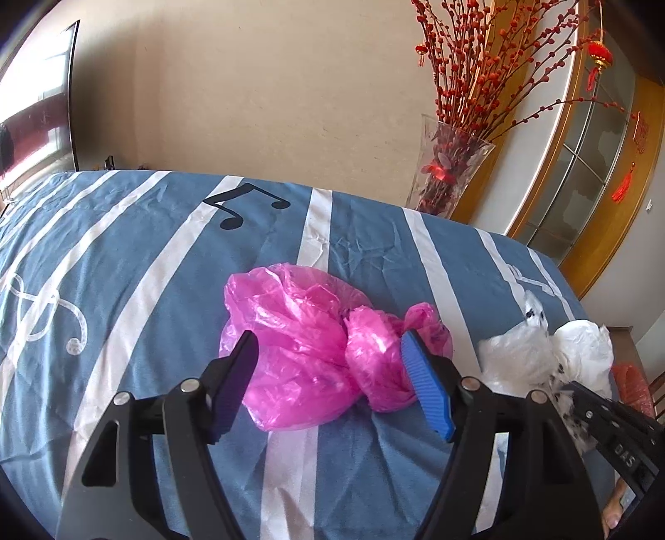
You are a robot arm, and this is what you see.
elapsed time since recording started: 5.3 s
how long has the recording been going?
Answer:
5.3 seconds
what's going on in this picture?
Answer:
a gripper is held near some crumpled plastic bags on a cloth-covered surface, with a tall decorated vase by the wall and a door behind it.
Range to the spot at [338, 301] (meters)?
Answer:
0.165 m
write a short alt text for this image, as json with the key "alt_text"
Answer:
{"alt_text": "crumpled pink and white plastic bags on a blue and white striped cloth, with black gripper jaws in front and a vase of red-berried branches behind"}
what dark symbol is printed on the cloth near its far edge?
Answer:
it's a black music note.
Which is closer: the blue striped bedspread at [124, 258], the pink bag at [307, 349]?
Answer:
The pink bag
